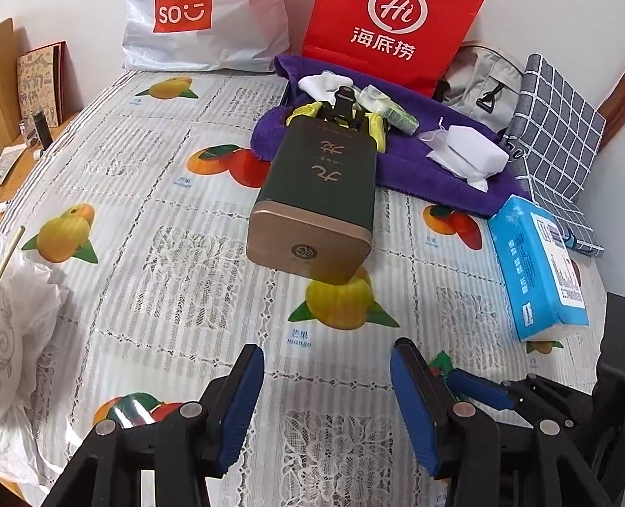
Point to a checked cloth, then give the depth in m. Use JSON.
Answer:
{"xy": [559, 130], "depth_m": 0.366}

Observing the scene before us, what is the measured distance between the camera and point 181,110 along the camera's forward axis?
12.08 inches

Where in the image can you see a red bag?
[396, 17]

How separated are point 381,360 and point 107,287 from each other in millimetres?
212

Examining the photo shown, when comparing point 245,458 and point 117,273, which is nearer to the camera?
point 245,458

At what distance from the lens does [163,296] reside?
19.5 centimetres

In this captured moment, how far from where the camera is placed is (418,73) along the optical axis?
0.397 metres

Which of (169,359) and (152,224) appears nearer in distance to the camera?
(169,359)

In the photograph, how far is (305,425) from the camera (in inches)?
6.81

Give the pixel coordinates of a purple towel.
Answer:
(431, 169)

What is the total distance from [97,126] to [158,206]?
17.1 centimetres

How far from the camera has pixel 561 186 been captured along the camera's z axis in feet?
1.412

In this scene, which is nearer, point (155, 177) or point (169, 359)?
point (169, 359)

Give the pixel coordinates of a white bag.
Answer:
(204, 7)

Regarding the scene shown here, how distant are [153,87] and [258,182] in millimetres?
234

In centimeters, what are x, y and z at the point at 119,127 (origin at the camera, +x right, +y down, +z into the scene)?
(-22.2, -14.9, 27.5)

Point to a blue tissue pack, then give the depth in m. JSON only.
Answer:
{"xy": [539, 263], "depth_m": 0.239}

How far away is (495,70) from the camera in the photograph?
1.220ft

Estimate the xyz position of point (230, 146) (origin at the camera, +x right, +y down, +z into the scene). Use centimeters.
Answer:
(-8.4, -11.0, 28.9)

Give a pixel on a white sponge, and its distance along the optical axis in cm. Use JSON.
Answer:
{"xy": [475, 155], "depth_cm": 33.5}

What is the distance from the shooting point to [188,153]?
0.896ft

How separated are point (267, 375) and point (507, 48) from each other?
0.636 metres

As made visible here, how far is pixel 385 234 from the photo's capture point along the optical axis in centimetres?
27.7
